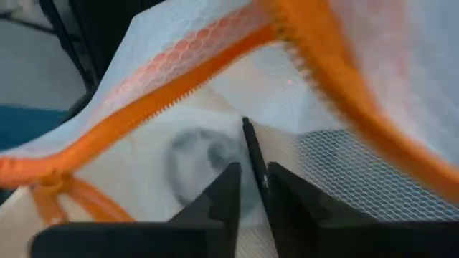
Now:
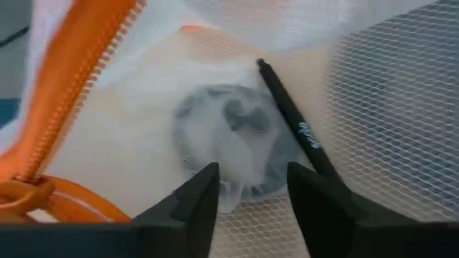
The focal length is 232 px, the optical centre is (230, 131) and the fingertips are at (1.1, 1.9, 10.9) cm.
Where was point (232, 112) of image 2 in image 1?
[215, 153]
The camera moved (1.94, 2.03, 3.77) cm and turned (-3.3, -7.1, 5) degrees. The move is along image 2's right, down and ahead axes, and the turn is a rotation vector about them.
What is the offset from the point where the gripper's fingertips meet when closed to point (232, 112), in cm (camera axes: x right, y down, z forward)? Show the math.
In image 1: (215, 153)
Lens distortion: small
With the camera's turn undone = (215, 153) rotated by (3.3, 7.1, -5) degrees = (245, 140)
Disparity in y = 140 - 112 = 28 px
Pixels from centre = 140 - 131 = 9 px
Depth = (focal length × move down - pixels from centre × move ahead) / disparity = (232 × 2.03 - 9 × 3.77) / 28 = (470.96 - 33.93) / 28 = 437.03 / 28 = 15.6 cm
Right of the camera = (x - centre x) × depth / focal length = (232 - 230) × 15.6 / 232 = 0.1 cm
Down from the camera = (y - centre y) × depth / focal length = (112 - 131) × 15.6 / 232 = -1.3 cm
Offset = (right, down, depth) - fingertips = (0.1, -1.3, 15.6) - (1.1, 1.9, 10.9) = (-1.0, -3.2, 4.7) cm
If I closed now, would that point be between the fingertips? no
